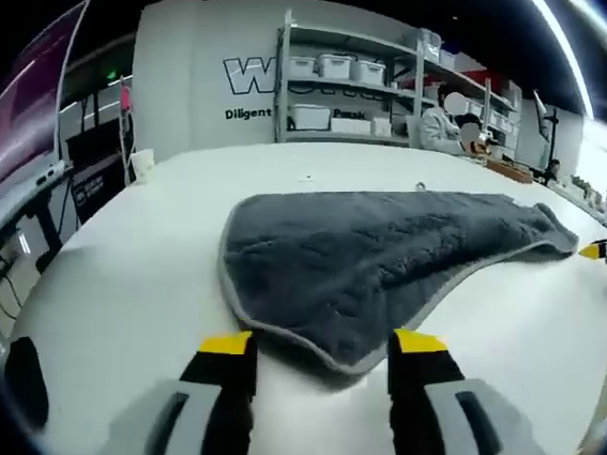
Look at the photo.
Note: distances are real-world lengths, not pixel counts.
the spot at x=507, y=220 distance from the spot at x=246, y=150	0.844 m
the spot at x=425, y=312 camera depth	0.153 m
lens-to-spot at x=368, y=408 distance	0.092 m
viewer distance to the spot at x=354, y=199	0.347 m
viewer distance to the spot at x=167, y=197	0.389 m
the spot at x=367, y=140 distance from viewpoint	2.726 m
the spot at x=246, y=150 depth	0.817 m
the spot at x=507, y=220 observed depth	0.297 m
